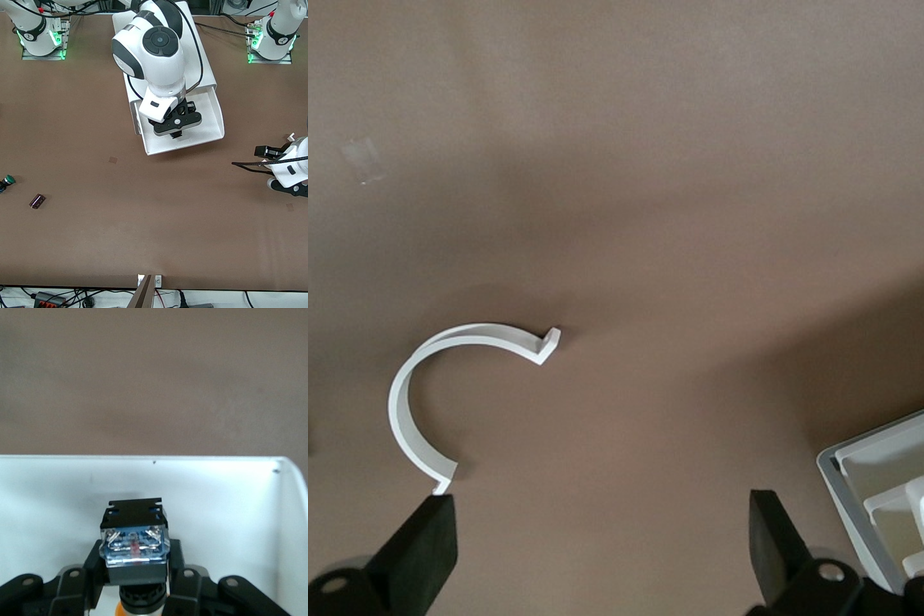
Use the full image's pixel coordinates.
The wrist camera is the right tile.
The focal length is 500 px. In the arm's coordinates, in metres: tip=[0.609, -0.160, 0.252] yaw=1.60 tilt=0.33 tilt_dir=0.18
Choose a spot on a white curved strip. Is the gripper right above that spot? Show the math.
White curved strip: at (400, 403)
Where the gripper would land: (605, 261)
Error right in the picture ≈ -0.183 m
Error up in the picture ≈ -0.119 m
Picture right, in the arm's axes = (cos(yaw), sin(yaw)) = (cos(1.60), sin(1.60)) = (-0.029, 1.000)
Picture up, in the arm's axes = (-sin(yaw), cos(yaw)) = (-1.000, -0.029)
Move = error right × picture right + error up × picture up = -0.183 × (-0.029, 1.000) + (-0.119) × (-1.000, -0.029) = (0.124, -0.180) m
Goal = tip + move = (0.609, -0.160) + (0.124, -0.180) = (0.733, -0.340) m
Distance to move = √(0.124² + (-0.180)²) = 0.219 m
Lined up (within 0.02 m)? 0.219 ≥ 0.02, so no
